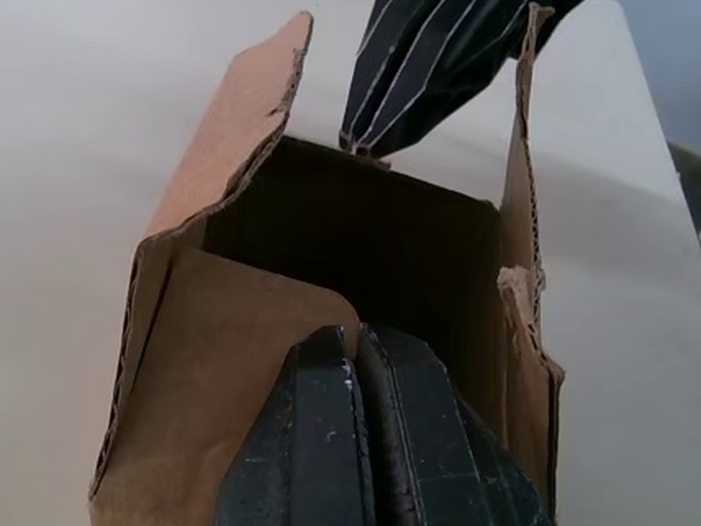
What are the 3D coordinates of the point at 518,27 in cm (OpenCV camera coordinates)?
(3.6, -5.1, 14.6)

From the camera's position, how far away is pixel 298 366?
0.256ft

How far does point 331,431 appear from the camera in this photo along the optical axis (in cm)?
6.5

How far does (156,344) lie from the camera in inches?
3.81

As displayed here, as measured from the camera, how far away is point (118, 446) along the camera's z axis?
0.089m

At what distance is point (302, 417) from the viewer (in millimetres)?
67

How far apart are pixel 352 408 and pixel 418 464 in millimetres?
10

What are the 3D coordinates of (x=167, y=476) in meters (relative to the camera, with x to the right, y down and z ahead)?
(-0.026, 0.030, 0.089)

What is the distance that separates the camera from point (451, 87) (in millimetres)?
135

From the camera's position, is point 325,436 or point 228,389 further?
point 228,389

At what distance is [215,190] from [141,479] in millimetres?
44

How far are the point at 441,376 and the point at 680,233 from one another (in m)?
0.314

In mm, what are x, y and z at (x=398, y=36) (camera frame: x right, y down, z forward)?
(10, -47, 137)

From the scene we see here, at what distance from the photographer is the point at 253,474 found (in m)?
0.064

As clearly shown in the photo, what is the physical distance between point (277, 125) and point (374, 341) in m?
0.035

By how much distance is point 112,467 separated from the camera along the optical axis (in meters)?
0.088

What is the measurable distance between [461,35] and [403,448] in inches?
3.82

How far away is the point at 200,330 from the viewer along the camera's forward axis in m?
0.099
